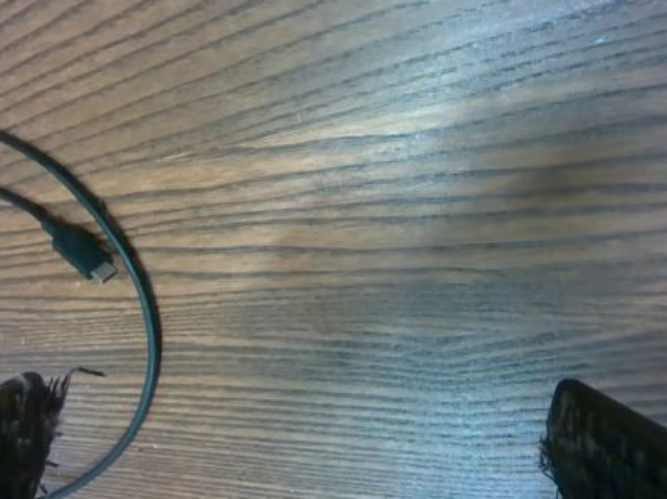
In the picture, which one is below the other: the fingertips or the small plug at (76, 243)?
The fingertips.
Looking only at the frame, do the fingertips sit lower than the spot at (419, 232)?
Yes.
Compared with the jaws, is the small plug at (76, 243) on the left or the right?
Left.
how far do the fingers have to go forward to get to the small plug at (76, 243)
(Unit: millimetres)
107 mm.
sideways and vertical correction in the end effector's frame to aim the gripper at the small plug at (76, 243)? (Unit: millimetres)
95 mm to the left, then 21 mm down.
